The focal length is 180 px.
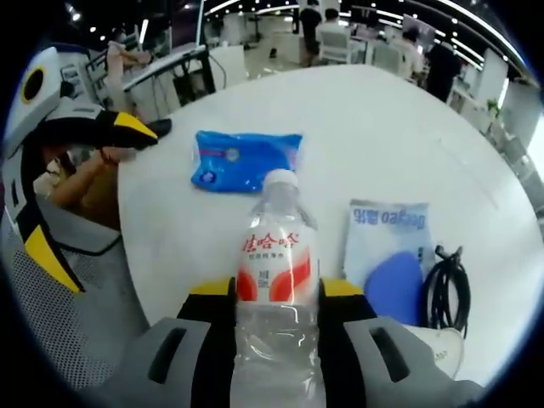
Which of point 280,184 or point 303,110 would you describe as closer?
point 280,184

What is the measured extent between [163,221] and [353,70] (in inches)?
33.58

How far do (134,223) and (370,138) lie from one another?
0.384 meters

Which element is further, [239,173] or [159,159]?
[159,159]

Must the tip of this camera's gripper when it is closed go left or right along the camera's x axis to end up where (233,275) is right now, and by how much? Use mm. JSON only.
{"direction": "left", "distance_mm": 50}

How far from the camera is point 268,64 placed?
3249 millimetres

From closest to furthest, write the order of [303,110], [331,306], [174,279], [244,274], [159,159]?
[331,306] < [244,274] < [174,279] < [159,159] < [303,110]

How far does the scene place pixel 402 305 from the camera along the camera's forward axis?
0.113 m

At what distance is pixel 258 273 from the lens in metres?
0.090

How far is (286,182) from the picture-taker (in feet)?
0.426

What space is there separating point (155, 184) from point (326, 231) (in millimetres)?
244

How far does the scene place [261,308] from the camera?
0.080m

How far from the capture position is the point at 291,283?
0.086 m

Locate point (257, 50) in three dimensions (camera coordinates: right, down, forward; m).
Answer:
(-0.472, -4.060, 3.618)

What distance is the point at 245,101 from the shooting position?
1.186 feet

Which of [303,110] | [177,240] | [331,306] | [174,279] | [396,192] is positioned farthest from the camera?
[303,110]

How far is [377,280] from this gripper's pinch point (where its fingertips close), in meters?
0.082

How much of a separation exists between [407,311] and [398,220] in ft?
0.314

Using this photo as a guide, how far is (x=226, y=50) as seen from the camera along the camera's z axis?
1294mm

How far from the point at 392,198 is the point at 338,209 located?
0.258 ft

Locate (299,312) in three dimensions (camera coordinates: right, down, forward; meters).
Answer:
(0.013, 0.058, 0.080)

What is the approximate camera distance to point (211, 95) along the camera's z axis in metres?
0.413

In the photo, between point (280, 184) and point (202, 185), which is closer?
point (280, 184)

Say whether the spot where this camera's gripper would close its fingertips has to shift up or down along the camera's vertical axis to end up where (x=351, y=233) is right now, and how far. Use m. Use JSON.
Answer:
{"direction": "up", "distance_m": 0.023}

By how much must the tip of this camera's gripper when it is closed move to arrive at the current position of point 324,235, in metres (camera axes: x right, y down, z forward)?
(0.037, -0.020, 0.044)

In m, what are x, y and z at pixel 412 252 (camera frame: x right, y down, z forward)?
(0.144, 0.054, 0.143)

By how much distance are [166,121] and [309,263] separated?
1.258 ft
